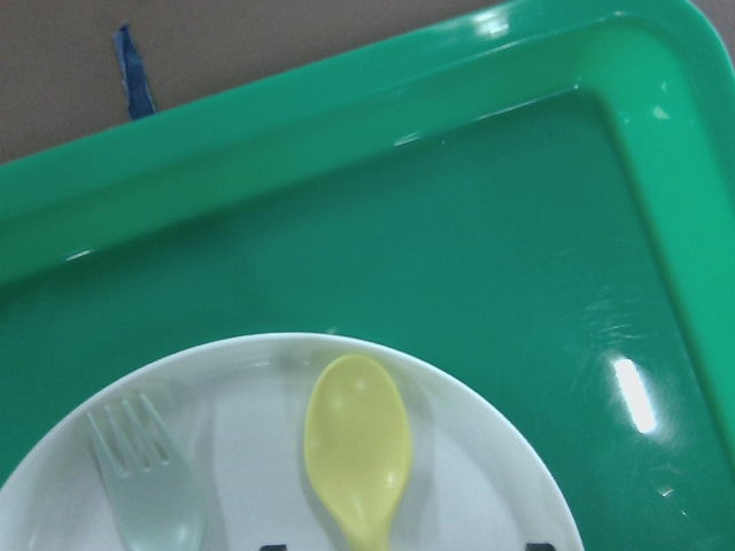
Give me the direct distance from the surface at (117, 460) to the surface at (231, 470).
about 3.6 centimetres
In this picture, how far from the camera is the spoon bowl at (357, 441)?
about 17.7 centimetres
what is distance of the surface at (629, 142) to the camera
about 19.0 centimetres
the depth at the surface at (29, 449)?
about 17.4 centimetres
